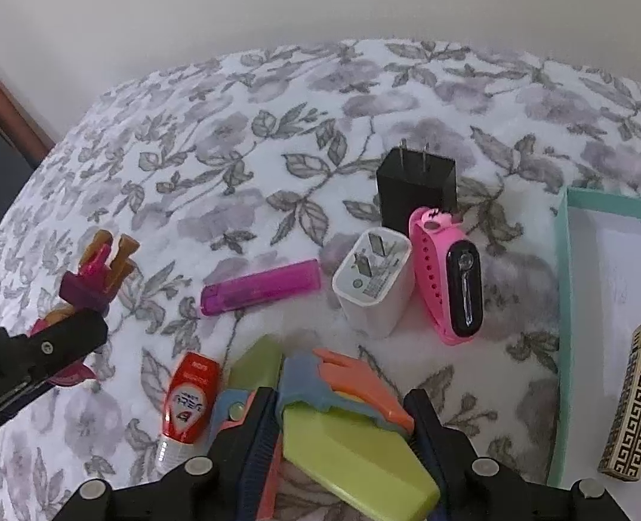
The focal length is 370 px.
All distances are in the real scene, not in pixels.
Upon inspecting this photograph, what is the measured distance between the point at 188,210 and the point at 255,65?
25.6 centimetres

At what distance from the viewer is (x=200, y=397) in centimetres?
19.0

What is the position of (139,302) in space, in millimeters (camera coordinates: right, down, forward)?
(-143, 30, 264)

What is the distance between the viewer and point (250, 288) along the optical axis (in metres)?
0.228

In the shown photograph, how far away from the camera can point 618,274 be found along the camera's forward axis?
0.166 metres

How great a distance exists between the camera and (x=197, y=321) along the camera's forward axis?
23.9cm

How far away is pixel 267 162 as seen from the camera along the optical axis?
306 millimetres

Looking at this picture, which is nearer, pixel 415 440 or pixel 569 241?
pixel 415 440

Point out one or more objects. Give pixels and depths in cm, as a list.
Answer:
- black charger (417, 190): 18.5 cm
- white fleece sheet (307, 166): 28.7 cm
- white charger (375, 283): 16.9 cm
- cream-and-black patterned bar (638, 408): 11.5 cm
- small red-and-white tube (187, 405): 18.6 cm
- translucent purple lighter (262, 286): 22.6 cm

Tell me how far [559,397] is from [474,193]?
0.140 meters

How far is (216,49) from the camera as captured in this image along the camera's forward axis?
0.522 metres

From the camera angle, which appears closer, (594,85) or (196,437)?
(196,437)

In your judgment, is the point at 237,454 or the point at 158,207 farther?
the point at 158,207

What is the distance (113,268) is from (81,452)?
0.568 ft

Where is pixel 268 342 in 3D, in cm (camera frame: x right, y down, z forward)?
(-3.0, 4.6, 20.2)

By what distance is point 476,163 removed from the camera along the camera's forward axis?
23.9 cm

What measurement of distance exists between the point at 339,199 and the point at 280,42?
35.4cm

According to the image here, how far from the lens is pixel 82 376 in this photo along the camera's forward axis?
0.480 ft
